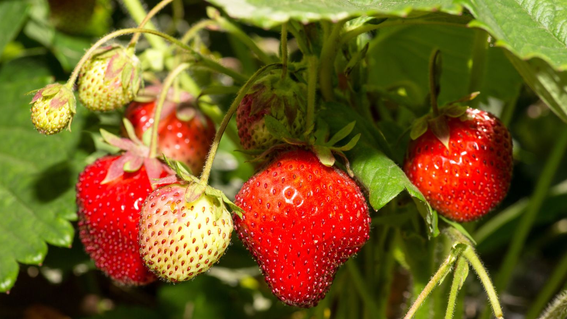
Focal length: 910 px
Query: How much distance lies between the ripe red strawberry at (301, 224) and the strawberry stem at (227, 118), point to point, in mm? Return JSON.
Result: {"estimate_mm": 34}
Query: Estimate the distance that separates the green unripe strawberry at (182, 232) and the surface at (10, 200). (in mm) Return JSON.
Result: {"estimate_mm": 101}
Query: Depth of the green unripe strawberry at (182, 232) from the viewer, in mm? Return JSON.
Result: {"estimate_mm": 230}
Query: How far away does the ripe red strawberry at (301, 224) sit from the point where this was shot, in mm? Return JSON.
Result: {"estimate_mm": 237}
Query: Looking at this photo, what's the depth of the strawberry stem at (227, 118), in mm? Return JSON.
Result: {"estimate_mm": 235}
